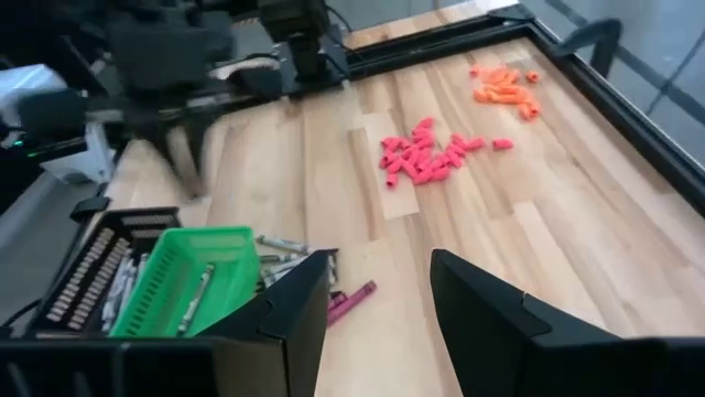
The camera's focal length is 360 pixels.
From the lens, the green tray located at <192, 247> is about 16.1 inches away.
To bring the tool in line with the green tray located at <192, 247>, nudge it left.
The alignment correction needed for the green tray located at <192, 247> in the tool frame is 7.5 inches left and 5.4 inches down.
